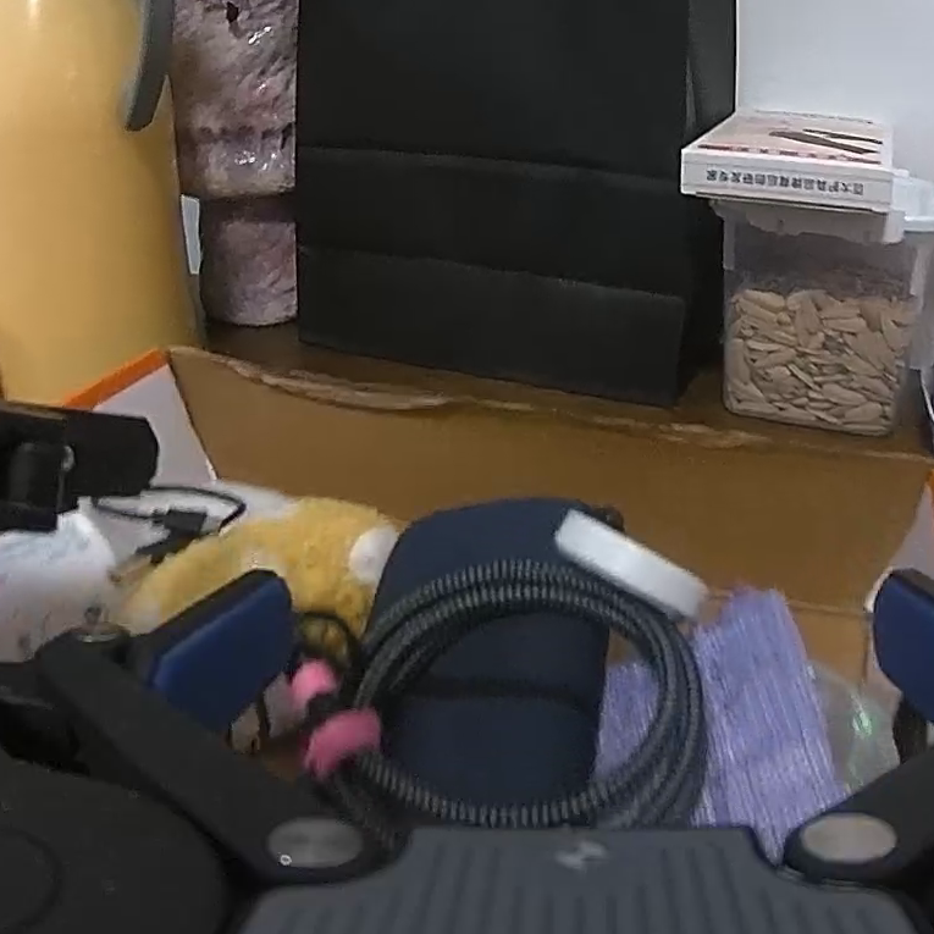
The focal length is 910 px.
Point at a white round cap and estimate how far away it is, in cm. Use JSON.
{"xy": [628, 565], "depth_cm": 20.5}
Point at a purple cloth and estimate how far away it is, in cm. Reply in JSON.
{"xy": [762, 700], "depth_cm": 19.4}
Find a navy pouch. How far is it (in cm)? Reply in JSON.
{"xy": [493, 553], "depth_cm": 24.2}
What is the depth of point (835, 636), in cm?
31.0
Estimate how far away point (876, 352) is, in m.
0.447
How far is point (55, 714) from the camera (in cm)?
7.4
